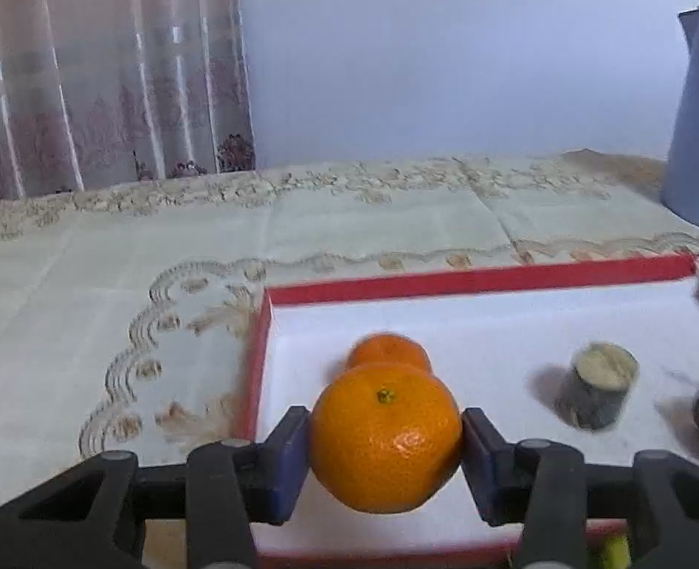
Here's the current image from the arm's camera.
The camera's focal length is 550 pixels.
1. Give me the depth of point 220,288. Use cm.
40.9 cm
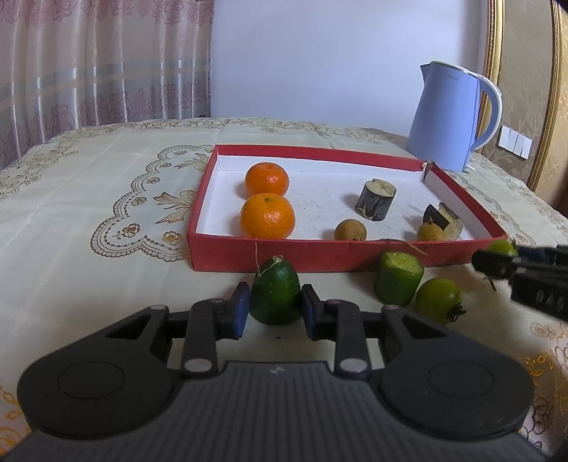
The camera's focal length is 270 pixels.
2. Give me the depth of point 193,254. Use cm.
17.5 cm
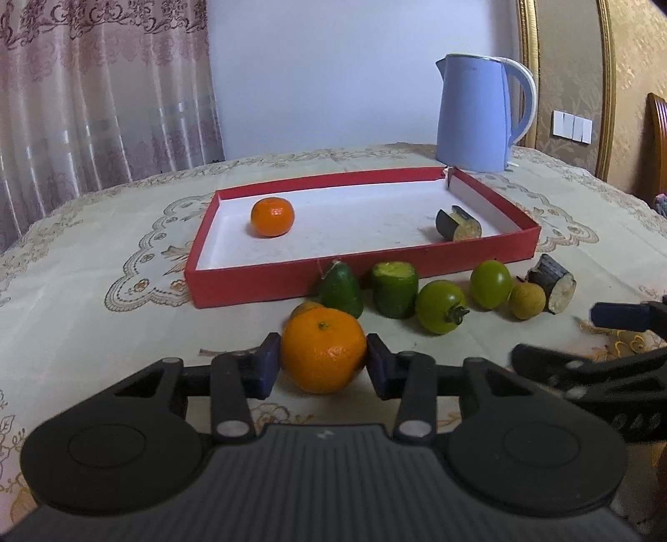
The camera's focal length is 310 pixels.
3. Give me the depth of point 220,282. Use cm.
21.4 cm
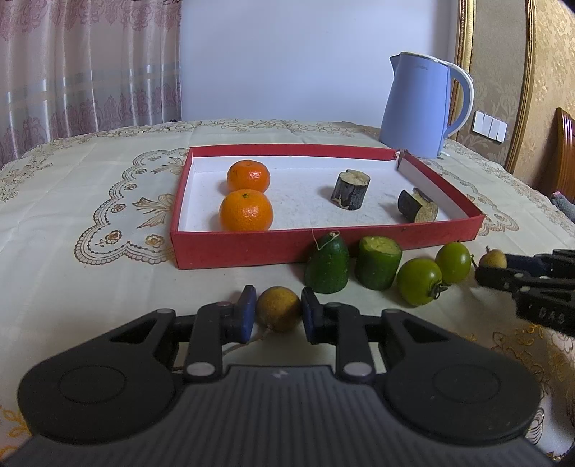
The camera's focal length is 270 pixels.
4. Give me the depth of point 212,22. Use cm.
93.9 cm
